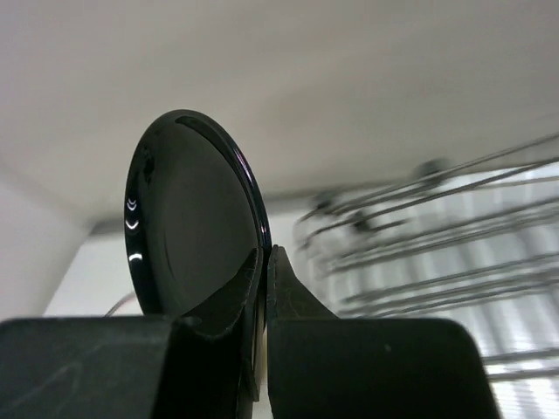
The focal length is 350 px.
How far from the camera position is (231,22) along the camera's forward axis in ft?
1.152

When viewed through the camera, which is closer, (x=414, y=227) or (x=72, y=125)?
(x=414, y=227)

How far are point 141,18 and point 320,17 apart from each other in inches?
7.55

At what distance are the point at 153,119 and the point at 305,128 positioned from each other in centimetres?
21.8

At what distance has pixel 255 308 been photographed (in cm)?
8.4

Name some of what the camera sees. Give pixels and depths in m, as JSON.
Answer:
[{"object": "black plate", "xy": [192, 218], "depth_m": 0.206}]

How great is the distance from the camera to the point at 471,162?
367mm

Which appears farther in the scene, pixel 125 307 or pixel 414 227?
pixel 125 307

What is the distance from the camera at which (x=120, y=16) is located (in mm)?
368

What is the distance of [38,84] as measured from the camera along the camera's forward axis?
1.558 feet

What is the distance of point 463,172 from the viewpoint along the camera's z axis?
407mm

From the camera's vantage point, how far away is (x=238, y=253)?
18.1 centimetres

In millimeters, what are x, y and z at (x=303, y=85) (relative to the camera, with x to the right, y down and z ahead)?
(26, -145, 396)

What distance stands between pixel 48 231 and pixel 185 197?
0.710m

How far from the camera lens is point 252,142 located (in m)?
0.487

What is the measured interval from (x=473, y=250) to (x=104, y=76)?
491 millimetres

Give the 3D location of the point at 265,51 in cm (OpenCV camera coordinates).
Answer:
(-1.7, -17.3, 37.1)

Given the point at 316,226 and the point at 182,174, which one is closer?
the point at 182,174
